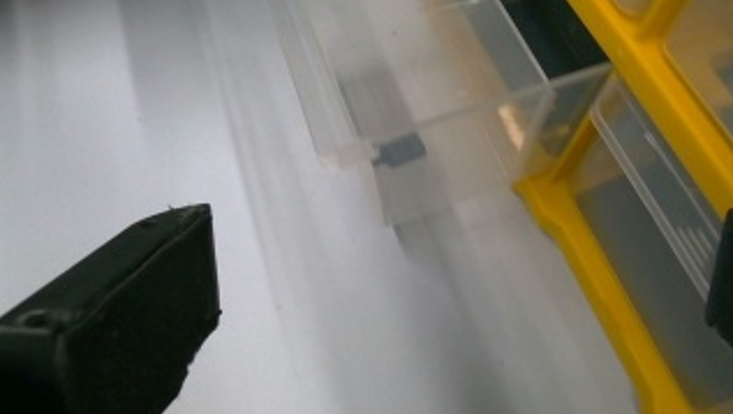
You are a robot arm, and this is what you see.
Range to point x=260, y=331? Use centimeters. 23.7 cm
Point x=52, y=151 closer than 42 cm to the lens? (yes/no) yes
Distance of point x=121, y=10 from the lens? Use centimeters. 32.1 cm
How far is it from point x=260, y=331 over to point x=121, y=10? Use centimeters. 22.4 cm
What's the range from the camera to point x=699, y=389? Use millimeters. 180 mm
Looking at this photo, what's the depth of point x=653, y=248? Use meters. 0.181 m
